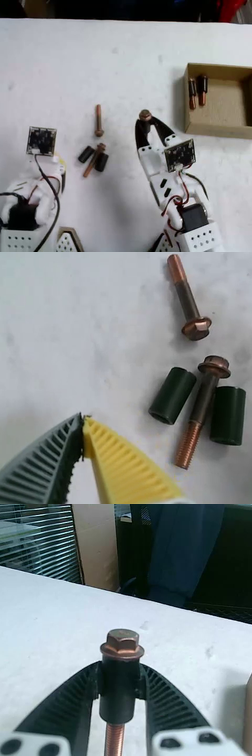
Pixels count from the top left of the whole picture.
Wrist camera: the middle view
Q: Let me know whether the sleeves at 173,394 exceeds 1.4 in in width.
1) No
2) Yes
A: 1
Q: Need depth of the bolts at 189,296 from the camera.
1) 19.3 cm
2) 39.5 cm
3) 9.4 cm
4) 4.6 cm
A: 1
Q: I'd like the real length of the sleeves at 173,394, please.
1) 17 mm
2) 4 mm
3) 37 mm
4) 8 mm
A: 3
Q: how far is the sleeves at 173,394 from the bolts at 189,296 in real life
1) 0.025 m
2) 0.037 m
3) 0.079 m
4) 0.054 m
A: 3
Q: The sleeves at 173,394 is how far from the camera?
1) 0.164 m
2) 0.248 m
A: 1
